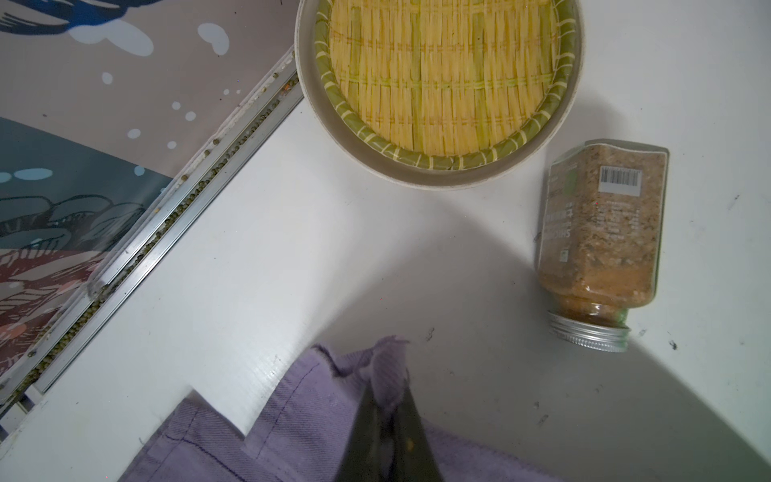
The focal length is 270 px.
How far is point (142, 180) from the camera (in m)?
0.23
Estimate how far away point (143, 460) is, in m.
0.20
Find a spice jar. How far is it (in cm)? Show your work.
Position in the image: (601, 250)
Edges: (588, 347), (608, 139)
Span in pixels = sqrt((608 - 588)^2 + (347 - 139)^2) = 209 px
Real span ≈ 11.4 cm
Distance = focal length * real span / span in pixels = 270 * 11.4 / 209 = 14.7 cm
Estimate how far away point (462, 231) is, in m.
0.20
